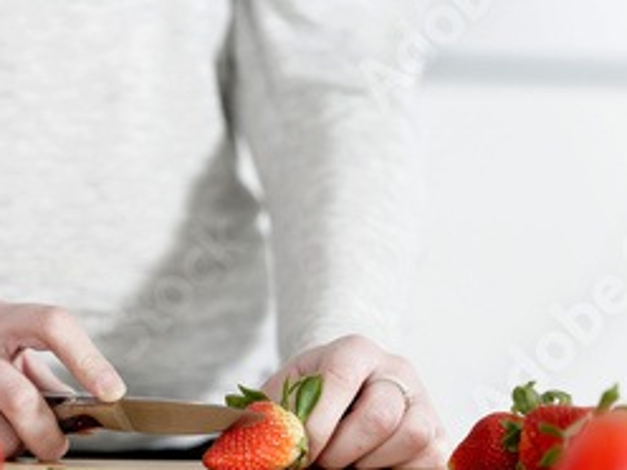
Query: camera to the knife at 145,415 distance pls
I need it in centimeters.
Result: 109.9
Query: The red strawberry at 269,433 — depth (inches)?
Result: 42.0
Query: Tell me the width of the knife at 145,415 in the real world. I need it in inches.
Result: 0.6
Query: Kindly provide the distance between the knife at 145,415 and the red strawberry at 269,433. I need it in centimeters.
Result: 6.8
